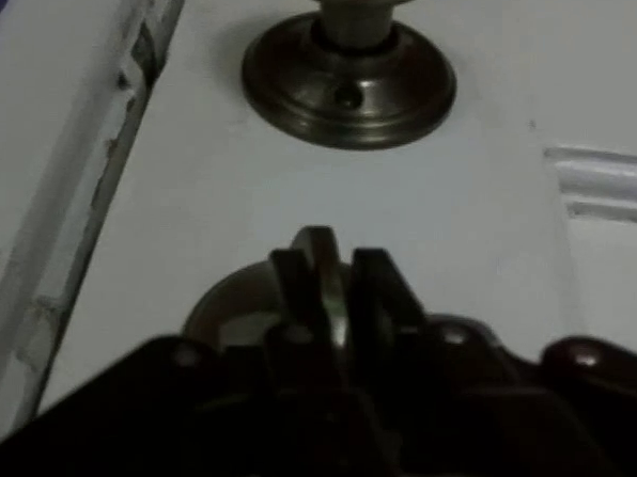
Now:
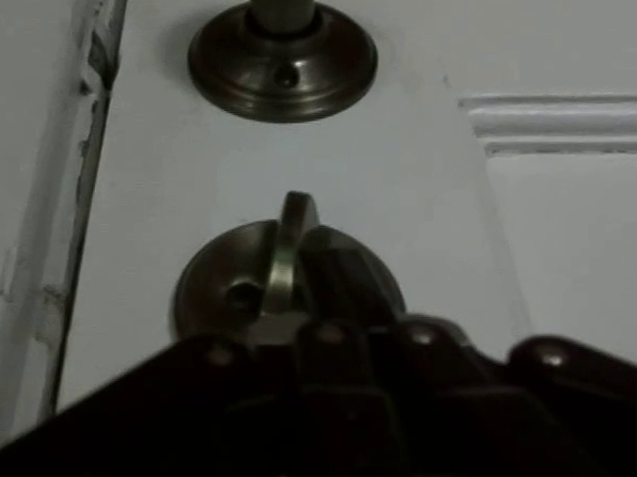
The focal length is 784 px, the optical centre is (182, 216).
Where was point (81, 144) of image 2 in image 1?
[109, 143]
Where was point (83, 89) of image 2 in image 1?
[121, 82]
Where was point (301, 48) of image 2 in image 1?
[371, 67]
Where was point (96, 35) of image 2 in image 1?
[146, 27]
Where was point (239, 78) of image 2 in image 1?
[296, 92]
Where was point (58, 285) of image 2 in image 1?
[54, 298]
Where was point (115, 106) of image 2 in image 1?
[154, 106]
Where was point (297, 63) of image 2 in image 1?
[363, 83]
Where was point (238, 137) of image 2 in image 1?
[285, 157]
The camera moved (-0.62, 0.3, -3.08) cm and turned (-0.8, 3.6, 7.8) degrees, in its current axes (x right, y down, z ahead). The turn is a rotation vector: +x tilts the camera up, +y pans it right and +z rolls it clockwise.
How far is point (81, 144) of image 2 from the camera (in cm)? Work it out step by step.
In image 1: (109, 143)
Lens distortion: small
With the camera's turn undone = (109, 143) rotated by (0.8, -3.6, -7.8) degrees = (49, 145)
Parallax in x = 49 - 81 = -32 px
Pixels from centre = 49 - 182 = -133 px
Depth = (focal length * move right - pixels from centre * move ahead) / parallax = (784 * (-0.62) - (-133) * (-3.08)) / (-32) = (-486.08 - 409.64) / (-32) = -895.72 / (-32) = 28.0 cm
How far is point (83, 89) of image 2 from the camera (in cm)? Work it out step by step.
In image 1: (121, 82)
Lens distortion: small
With the camera's turn undone = (121, 82) rotated by (0.8, -3.6, -7.8) degrees = (52, 83)
Parallax in x = 52 - 83 = -31 px
Pixels from centre = 52 - 182 = -130 px
Depth = (focal length * move right - pixels from centre * move ahead) / parallax = (784 * (-0.62) - (-130) * (-3.08)) / (-31) = (-486.08 - 400.4) / (-31) = -886.48 / (-31) = 28.6 cm
